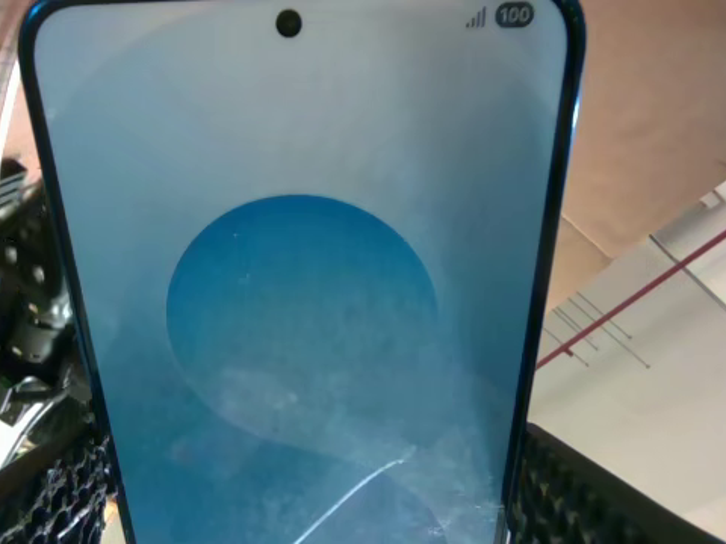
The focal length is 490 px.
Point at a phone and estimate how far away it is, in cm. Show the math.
Position in the image: (304, 150)
Edges: (67, 271), (548, 271)
Size in the image = 548 − 67 = 481 px
Actual size ≈ 7.6 cm
Depth = focal length × actual size / size in the image = 490 × 7.6 / 481 = 7.7 cm
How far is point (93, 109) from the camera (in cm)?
7.0
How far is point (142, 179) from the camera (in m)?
0.073
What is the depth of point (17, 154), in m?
0.594
